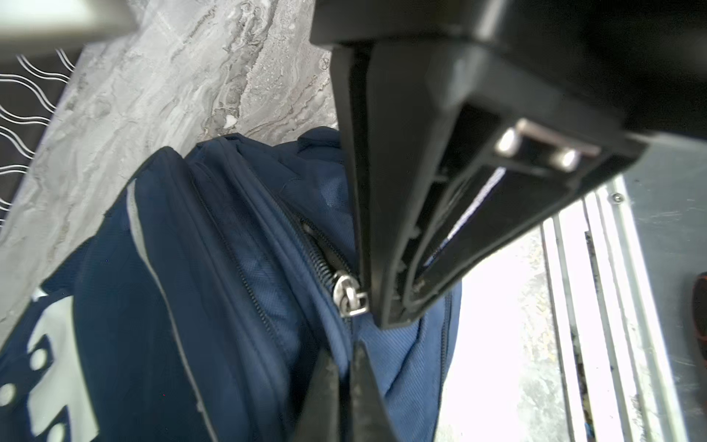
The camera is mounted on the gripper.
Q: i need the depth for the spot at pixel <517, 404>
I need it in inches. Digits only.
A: 9.2
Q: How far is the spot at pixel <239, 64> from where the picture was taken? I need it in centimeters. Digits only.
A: 37.2
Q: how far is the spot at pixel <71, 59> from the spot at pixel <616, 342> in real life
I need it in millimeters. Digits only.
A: 835
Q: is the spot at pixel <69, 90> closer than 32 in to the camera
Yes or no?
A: Yes
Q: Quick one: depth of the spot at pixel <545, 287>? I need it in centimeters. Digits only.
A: 25.7
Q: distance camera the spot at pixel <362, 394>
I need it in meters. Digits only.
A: 0.066
